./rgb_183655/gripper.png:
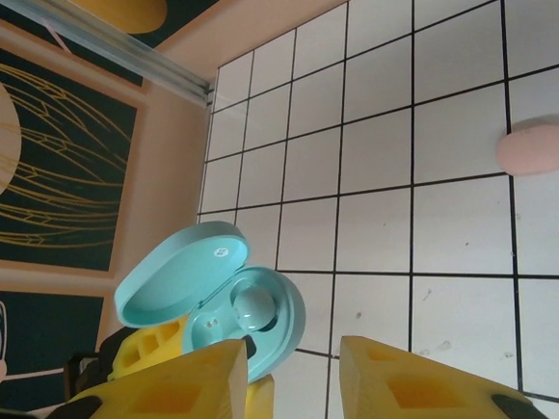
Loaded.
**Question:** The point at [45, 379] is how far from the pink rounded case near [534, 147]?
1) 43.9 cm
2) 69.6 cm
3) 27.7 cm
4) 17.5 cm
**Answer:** 2

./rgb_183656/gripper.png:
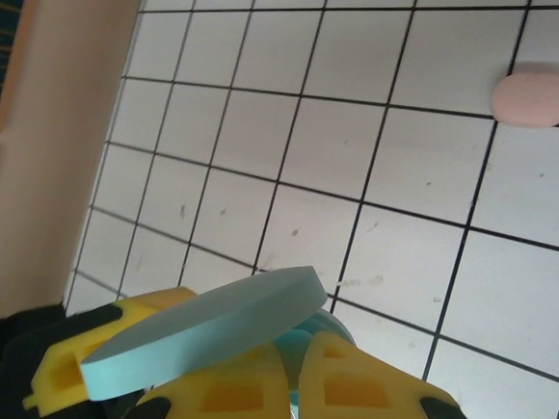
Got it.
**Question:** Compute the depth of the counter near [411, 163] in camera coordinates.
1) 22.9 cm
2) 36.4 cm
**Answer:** 2

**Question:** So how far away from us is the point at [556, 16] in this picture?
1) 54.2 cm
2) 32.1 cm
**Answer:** 2

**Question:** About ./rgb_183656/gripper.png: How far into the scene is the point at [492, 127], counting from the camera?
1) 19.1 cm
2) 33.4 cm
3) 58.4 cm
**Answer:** 2

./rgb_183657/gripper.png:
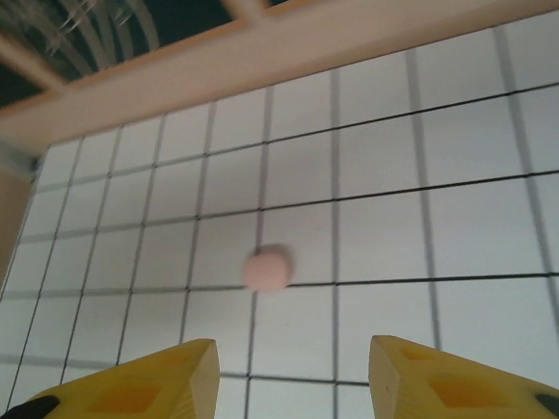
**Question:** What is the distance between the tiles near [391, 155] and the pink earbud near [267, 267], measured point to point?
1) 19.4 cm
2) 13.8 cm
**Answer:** 1

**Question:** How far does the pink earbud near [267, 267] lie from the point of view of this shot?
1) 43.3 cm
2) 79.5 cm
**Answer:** 1

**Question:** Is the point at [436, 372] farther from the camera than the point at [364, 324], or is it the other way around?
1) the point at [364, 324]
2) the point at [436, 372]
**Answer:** 1

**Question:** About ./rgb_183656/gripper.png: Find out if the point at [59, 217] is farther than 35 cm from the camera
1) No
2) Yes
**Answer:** 2

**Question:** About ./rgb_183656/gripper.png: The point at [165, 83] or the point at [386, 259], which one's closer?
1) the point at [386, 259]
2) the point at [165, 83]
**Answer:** 1

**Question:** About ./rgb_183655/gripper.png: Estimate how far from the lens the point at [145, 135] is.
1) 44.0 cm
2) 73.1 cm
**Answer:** 2

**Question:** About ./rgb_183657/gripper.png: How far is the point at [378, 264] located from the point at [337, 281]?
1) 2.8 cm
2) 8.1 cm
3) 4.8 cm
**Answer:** 3

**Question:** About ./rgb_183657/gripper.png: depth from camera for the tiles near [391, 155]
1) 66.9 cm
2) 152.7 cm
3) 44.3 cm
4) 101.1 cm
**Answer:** 3

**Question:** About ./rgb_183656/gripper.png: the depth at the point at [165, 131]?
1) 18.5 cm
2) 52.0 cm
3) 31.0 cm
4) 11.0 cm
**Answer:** 2

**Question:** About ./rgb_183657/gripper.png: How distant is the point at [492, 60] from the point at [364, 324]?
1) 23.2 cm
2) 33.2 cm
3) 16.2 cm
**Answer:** 2

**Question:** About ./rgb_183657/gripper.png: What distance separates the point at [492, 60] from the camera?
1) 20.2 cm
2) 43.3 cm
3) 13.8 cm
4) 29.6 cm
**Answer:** 2

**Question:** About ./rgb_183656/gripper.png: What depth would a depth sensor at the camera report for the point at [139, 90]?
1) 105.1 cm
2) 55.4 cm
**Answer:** 2

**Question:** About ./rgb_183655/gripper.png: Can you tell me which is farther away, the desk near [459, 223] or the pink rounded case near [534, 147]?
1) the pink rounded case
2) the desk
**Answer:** 2

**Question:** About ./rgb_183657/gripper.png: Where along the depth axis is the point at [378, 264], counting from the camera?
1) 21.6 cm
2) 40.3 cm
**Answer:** 2

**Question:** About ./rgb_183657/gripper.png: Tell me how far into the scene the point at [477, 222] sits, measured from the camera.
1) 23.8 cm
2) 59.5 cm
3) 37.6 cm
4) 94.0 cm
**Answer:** 3

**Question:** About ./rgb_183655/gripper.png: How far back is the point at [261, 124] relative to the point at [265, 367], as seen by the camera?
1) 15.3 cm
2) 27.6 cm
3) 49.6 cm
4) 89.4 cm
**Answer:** 3

